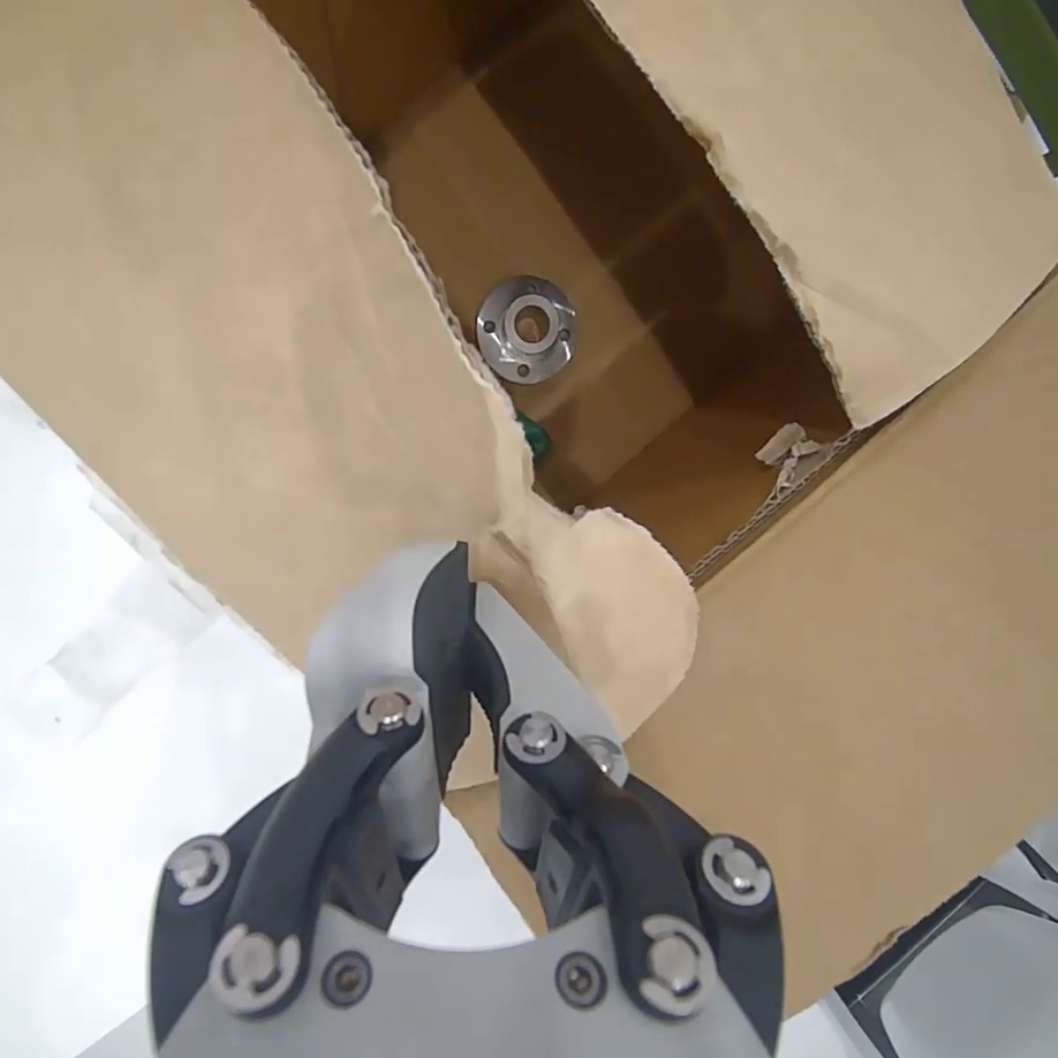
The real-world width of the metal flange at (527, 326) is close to six centimetres.
